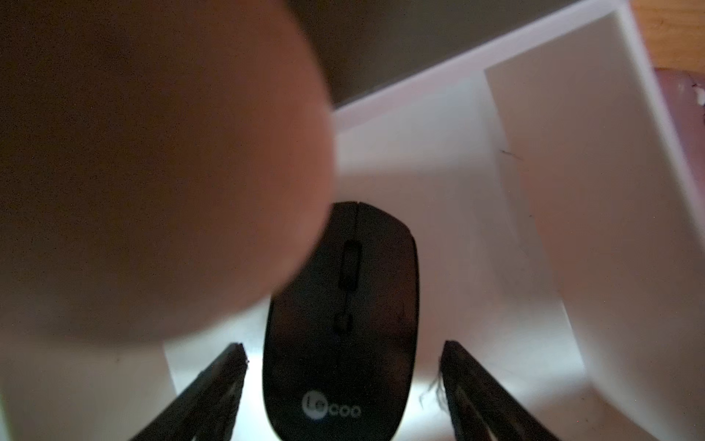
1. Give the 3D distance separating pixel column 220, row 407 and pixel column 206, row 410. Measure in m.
0.010
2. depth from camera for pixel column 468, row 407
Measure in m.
0.080
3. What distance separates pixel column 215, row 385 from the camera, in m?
0.075
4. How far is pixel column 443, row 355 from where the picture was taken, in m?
0.098
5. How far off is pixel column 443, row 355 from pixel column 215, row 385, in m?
0.082
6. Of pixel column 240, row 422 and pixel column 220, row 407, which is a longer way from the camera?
pixel column 240, row 422
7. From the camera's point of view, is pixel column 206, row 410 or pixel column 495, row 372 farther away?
pixel column 495, row 372
